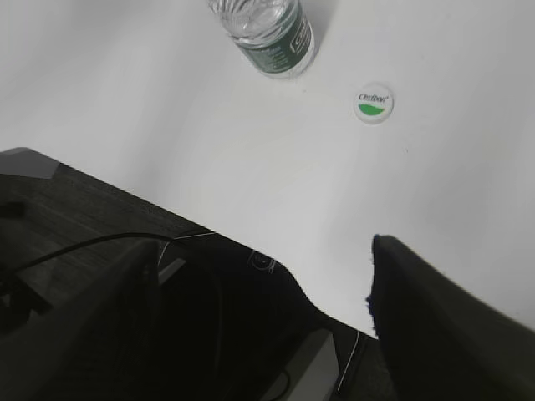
**Question:** Turned a quarter turn counterclockwise, would the bottle at (270,29) sit above the white cap at (374,100) in the picture?
**Answer:** no

**Question:** If this photo were mirrored horizontally, which would appear on the right, the white cap at (374,100) or the bottle at (270,29)?
**Answer:** the bottle

